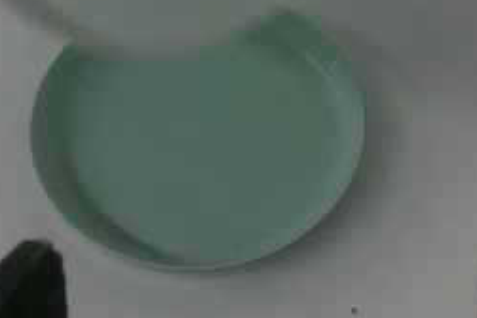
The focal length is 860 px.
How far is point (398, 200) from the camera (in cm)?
46.0
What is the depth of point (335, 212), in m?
0.458
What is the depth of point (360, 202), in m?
0.461
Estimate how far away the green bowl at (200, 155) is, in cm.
46.8
